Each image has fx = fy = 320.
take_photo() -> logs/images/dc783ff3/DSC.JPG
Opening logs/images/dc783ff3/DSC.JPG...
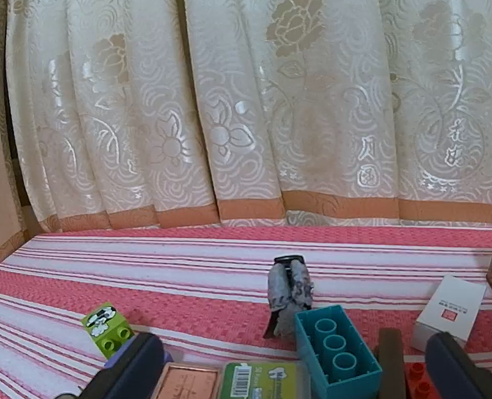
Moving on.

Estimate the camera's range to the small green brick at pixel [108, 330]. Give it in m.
0.205 metres
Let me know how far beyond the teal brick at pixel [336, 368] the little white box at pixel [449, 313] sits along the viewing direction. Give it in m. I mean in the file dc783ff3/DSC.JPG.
0.038 metres
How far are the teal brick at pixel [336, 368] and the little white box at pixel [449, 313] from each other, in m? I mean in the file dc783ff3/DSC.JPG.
0.107 metres
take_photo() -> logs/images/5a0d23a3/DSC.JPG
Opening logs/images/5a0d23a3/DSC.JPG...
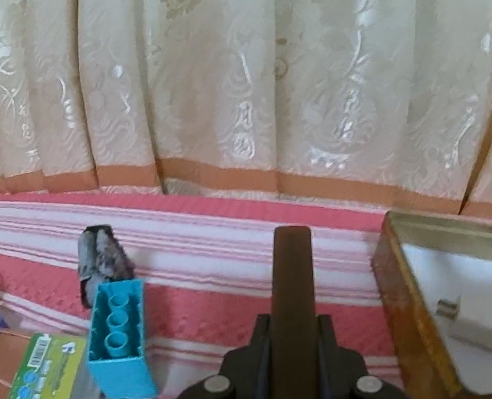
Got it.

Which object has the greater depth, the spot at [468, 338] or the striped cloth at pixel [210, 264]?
the striped cloth at pixel [210, 264]
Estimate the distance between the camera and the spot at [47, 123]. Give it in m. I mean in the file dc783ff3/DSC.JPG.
0.431 metres
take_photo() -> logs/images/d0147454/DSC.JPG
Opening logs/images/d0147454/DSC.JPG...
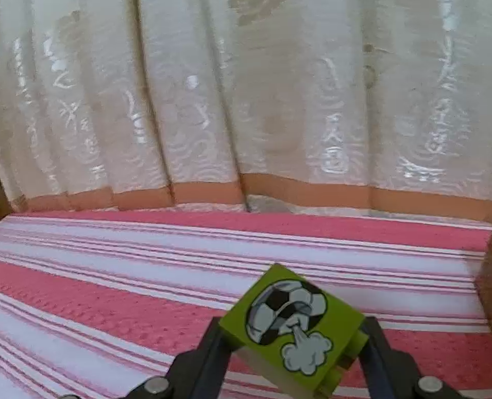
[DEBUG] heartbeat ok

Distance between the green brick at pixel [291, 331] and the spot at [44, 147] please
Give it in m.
0.481 metres
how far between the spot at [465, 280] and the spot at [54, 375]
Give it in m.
0.354 metres
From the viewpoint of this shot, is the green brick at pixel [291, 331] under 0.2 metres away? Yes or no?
yes
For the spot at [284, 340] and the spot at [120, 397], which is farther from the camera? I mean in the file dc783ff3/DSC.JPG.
the spot at [284, 340]
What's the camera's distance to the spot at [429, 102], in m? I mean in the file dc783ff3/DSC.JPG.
0.330 metres
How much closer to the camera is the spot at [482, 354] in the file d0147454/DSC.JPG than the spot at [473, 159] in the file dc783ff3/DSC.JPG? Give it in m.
0.176 metres
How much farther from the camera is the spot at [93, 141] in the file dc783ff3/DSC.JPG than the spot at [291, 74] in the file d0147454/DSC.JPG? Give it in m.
0.124 metres
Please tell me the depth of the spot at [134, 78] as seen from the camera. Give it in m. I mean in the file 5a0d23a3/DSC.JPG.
0.338 metres
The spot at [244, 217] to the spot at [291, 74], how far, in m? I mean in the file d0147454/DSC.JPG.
0.173 metres
